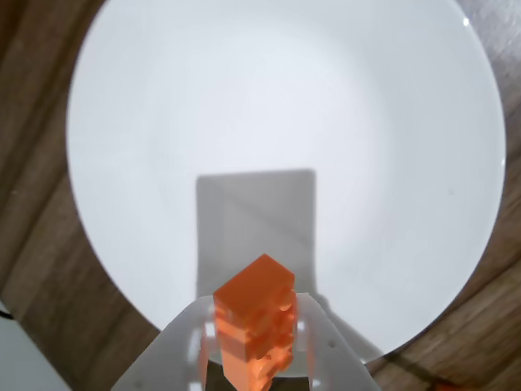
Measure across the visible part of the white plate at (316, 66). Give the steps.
Real size: about 19.8 cm
Opposite edges: (68, 149), (504, 149)
Size in pixels = 504 - 68 = 436 px
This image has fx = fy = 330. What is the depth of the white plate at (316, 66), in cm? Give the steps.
Distance from the camera = focal length * real size / size in pixels = 330 * 19.8 / 436 = 15.0 cm
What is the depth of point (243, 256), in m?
0.157
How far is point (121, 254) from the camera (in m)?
0.175
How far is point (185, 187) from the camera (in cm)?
17.1
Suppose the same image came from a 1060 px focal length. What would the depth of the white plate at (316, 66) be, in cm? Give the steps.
Distance from the camera = focal length * real size / size in pixels = 1060 * 19.8 / 436 = 48.1 cm
